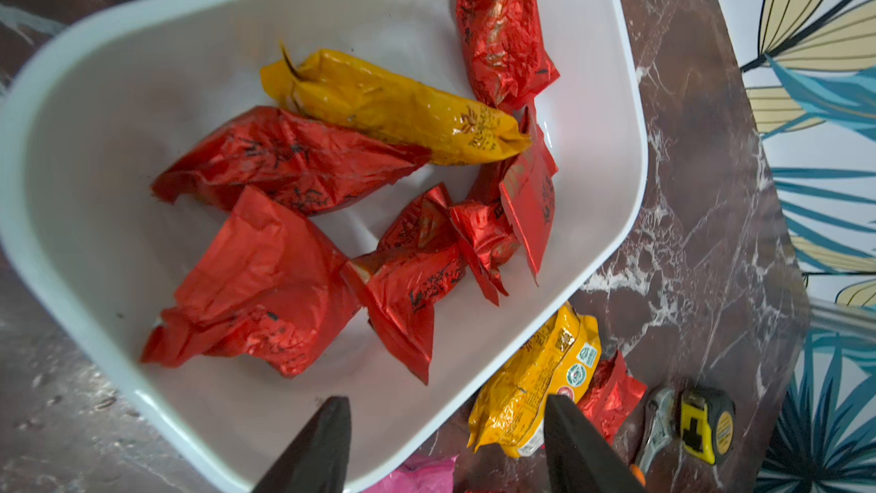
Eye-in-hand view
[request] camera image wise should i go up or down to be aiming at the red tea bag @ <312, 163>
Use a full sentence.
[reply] Aiming the end effector at the red tea bag @ <312, 163> requires, in the camera image, a move up.
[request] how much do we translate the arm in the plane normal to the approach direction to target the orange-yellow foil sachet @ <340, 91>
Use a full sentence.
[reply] You point straight at the orange-yellow foil sachet @ <340, 91> after moving 0.036 m to the left and 0.070 m up.
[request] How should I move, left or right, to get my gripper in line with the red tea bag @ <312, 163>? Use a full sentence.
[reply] Relative to my fingers, the red tea bag @ <312, 163> is on my left.
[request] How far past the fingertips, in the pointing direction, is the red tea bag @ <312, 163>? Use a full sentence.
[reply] The axial distance from the jaws to the red tea bag @ <312, 163> is 0.059 m.
